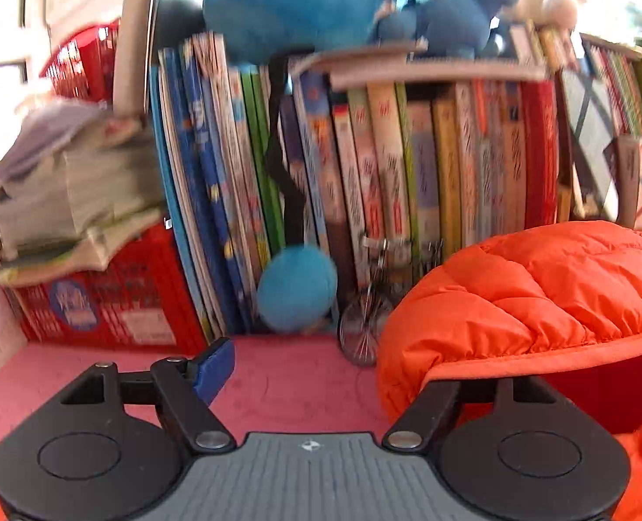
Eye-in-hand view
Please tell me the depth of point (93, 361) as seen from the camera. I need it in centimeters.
The camera is 30.2 cm from point (93, 361).
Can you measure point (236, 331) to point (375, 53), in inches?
Estimated: 11.5 in.
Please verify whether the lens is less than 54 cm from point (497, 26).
Yes.
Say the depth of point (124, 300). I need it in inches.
It's 12.0 in away.
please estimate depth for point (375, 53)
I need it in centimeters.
About 23.6 cm from the camera.
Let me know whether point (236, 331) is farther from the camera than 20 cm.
Yes.
